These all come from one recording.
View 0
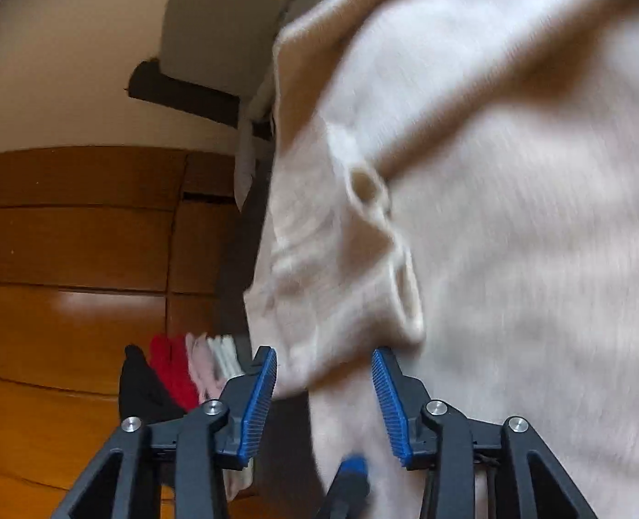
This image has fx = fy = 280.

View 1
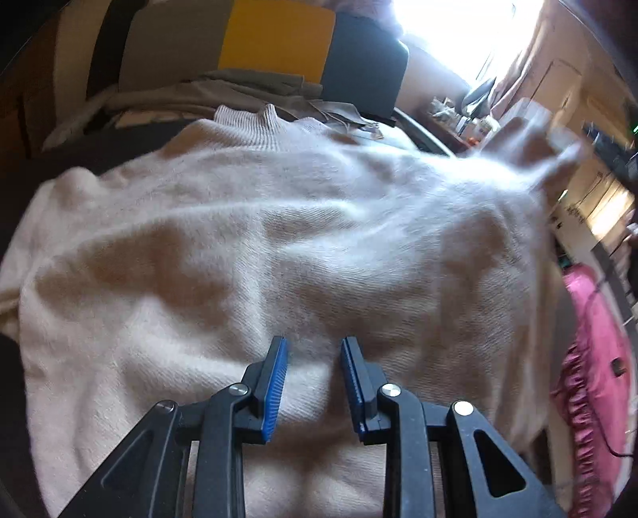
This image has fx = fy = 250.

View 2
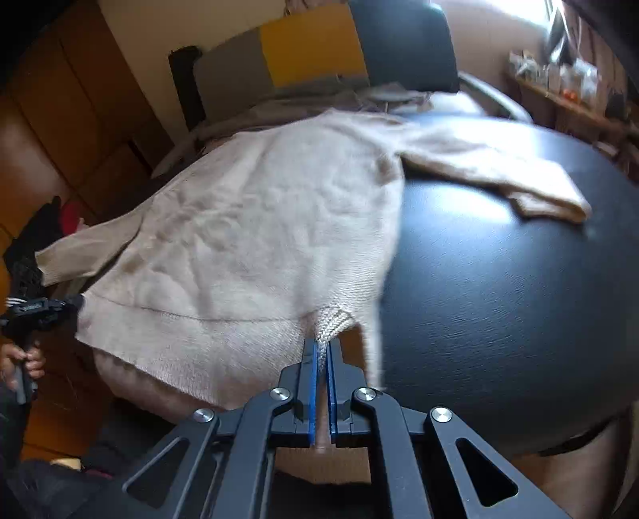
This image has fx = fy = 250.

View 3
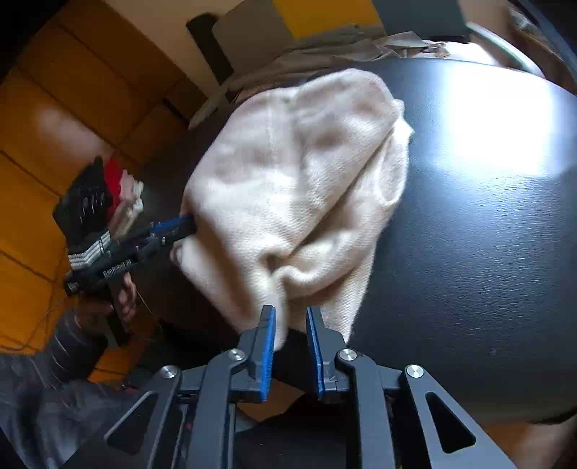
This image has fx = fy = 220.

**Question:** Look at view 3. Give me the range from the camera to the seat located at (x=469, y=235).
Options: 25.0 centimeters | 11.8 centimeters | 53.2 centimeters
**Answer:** 11.8 centimeters

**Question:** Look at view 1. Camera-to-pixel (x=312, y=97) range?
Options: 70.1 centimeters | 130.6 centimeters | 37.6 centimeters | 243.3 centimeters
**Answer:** 70.1 centimeters

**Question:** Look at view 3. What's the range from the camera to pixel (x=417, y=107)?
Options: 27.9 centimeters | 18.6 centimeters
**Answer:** 18.6 centimeters

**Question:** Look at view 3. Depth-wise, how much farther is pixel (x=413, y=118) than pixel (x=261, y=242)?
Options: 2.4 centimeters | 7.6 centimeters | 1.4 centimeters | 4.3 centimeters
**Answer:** 4.3 centimeters

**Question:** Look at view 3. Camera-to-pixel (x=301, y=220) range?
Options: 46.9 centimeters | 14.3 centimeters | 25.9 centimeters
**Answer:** 14.3 centimeters

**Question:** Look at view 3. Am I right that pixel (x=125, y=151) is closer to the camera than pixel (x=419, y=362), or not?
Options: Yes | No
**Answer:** No

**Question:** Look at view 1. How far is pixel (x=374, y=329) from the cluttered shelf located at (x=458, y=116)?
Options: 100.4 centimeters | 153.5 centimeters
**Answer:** 153.5 centimeters

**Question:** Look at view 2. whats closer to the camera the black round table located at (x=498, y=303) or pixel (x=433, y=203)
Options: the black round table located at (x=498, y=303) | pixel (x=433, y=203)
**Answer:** the black round table located at (x=498, y=303)

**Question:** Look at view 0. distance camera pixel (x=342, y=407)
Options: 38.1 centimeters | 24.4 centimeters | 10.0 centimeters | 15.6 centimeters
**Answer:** 15.6 centimeters

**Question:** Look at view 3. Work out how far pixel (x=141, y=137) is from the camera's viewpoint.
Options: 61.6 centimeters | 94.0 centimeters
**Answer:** 94.0 centimeters

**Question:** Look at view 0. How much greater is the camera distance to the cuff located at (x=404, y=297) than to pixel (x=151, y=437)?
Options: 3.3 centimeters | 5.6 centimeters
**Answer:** 5.6 centimeters

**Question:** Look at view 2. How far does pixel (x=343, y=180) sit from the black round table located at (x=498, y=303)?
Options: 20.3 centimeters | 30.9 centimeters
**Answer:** 20.3 centimeters

